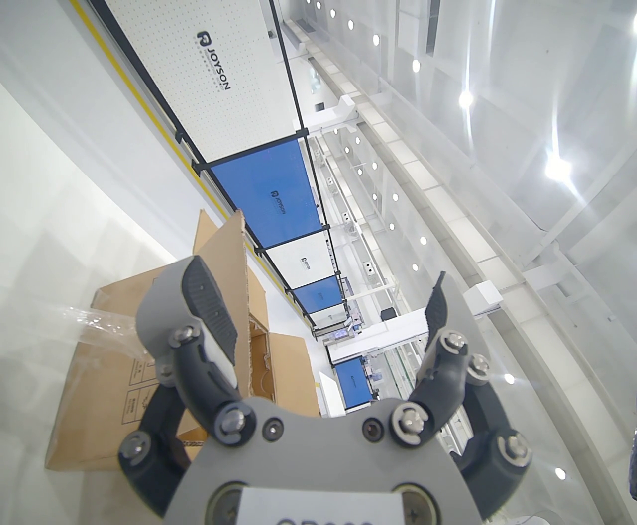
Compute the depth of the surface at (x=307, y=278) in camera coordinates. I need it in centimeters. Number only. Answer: 459
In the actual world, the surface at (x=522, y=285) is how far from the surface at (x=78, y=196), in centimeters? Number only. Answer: 859
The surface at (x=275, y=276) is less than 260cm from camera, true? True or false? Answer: False.
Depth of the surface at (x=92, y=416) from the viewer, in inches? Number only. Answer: 11
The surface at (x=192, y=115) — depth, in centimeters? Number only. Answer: 197
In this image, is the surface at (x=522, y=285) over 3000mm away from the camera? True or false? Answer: True.
